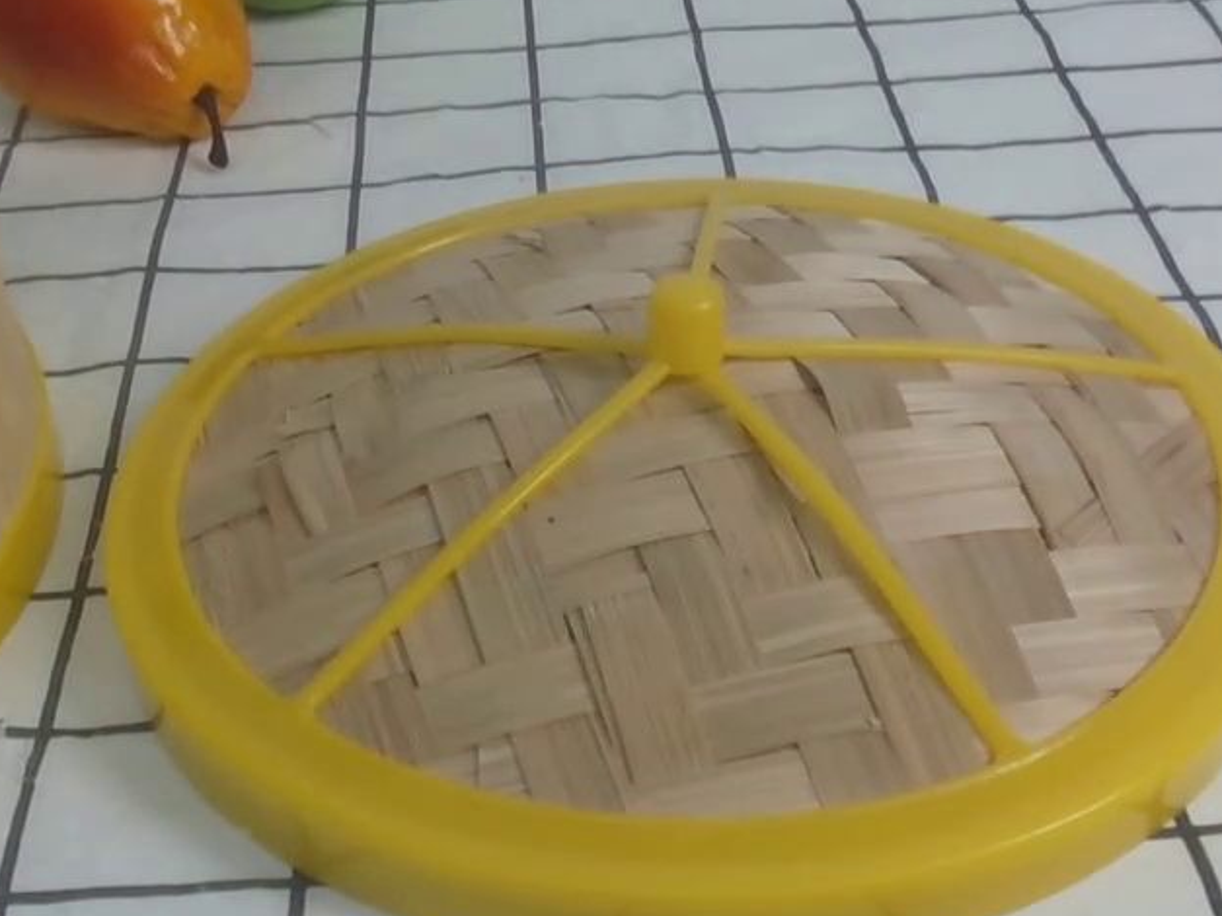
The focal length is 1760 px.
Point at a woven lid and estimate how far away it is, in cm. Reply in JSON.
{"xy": [696, 653], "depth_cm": 28.0}
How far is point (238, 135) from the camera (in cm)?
48.0
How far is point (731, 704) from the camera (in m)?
0.27
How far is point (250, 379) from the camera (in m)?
0.36
